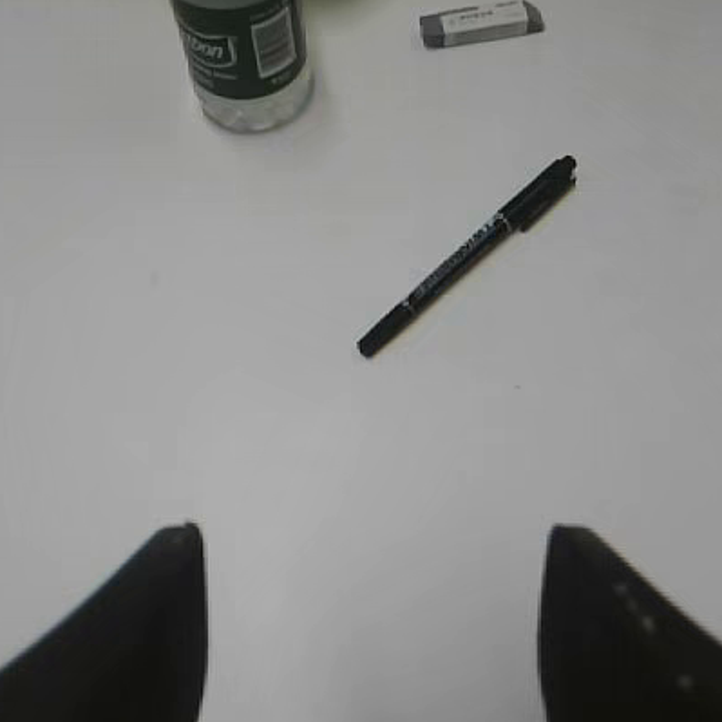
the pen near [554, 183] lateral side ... right
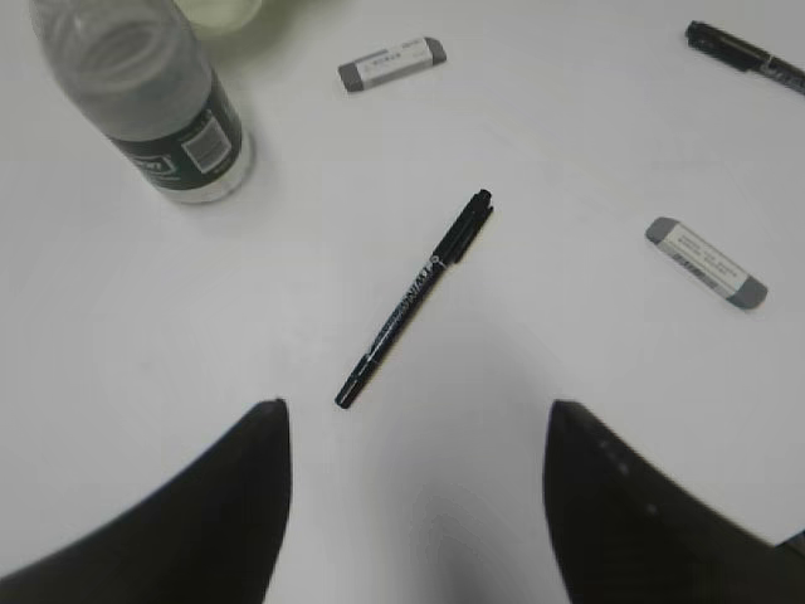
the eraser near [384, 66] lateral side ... left
